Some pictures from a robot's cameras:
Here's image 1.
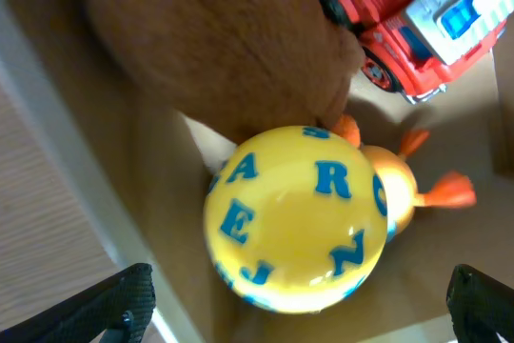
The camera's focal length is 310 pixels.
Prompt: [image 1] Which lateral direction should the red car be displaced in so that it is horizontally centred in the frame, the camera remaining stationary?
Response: left

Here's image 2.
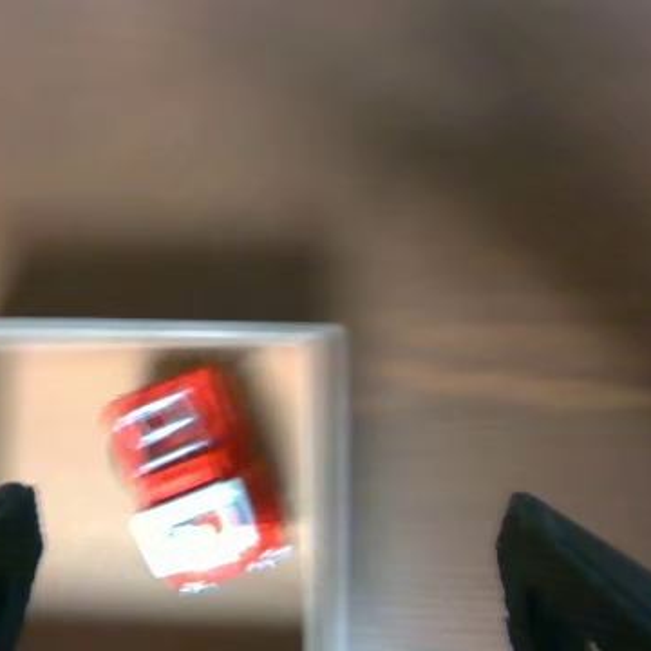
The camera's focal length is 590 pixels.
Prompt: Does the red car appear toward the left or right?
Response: left

